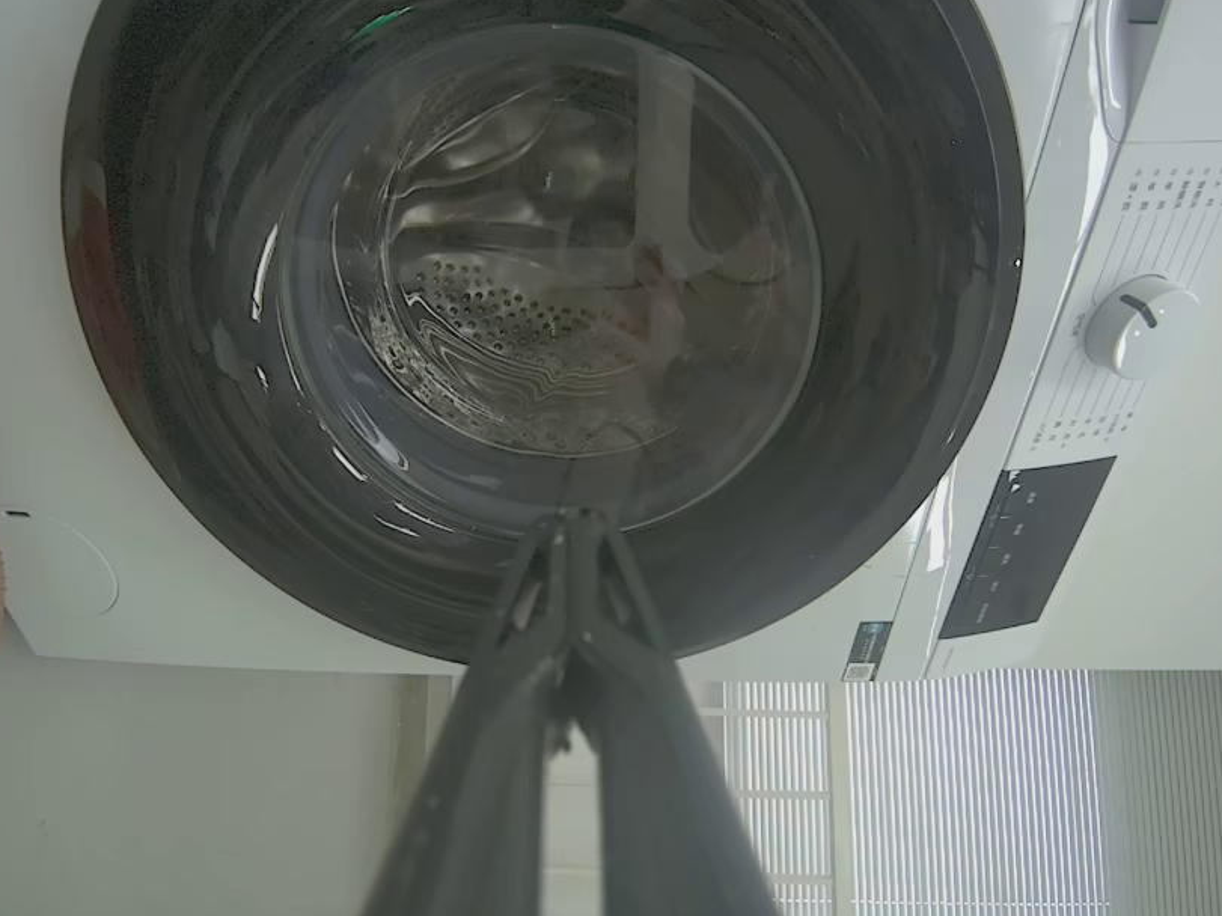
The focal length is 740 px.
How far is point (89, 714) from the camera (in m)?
0.733
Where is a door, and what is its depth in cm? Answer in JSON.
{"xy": [184, 451], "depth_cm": 44.0}
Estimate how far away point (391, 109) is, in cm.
39.2
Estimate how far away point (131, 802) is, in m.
0.800
